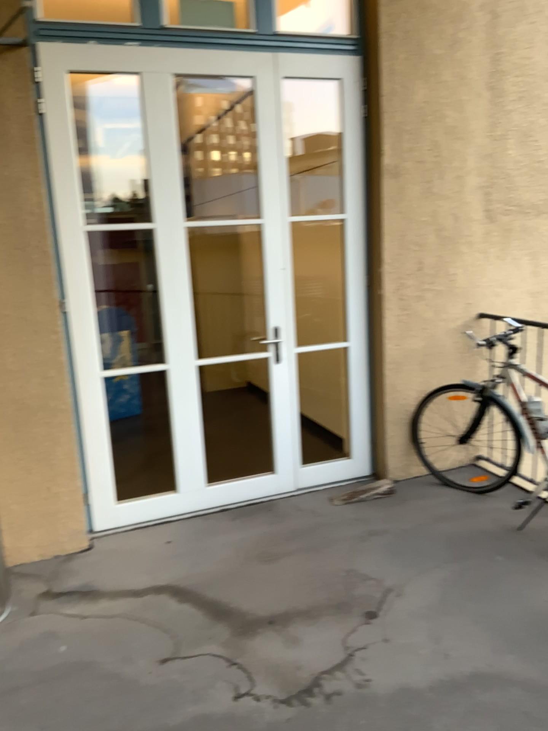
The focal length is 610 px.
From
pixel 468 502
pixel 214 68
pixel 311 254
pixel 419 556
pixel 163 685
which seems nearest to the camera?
pixel 163 685

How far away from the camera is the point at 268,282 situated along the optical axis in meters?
3.62

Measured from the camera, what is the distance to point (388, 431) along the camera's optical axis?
3908mm

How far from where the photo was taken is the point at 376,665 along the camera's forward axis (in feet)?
7.48

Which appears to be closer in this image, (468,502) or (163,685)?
(163,685)

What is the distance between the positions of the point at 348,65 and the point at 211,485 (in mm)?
2596

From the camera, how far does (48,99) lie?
3010mm

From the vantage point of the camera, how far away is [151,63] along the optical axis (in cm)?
317

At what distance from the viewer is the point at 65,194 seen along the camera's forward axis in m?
3.11

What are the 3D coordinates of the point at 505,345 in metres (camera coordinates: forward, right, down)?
(3.65, 1.38, -0.07)

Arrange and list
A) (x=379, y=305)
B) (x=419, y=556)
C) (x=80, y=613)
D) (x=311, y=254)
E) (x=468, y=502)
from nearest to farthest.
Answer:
(x=80, y=613) → (x=419, y=556) → (x=468, y=502) → (x=379, y=305) → (x=311, y=254)

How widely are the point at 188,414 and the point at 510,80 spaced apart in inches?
111

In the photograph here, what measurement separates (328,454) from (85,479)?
188 cm

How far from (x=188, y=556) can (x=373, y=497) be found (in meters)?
1.21

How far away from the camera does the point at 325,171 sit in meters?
4.65

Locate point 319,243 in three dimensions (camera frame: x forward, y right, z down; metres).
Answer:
(4.85, 0.37, -0.91)

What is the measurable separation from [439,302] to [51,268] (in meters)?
2.31

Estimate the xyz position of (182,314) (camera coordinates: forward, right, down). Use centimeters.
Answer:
(344, -51, -24)

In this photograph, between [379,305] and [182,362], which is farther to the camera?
[379,305]

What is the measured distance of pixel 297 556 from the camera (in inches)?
121

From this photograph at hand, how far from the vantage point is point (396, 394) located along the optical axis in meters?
3.88

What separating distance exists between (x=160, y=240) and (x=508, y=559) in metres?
2.37
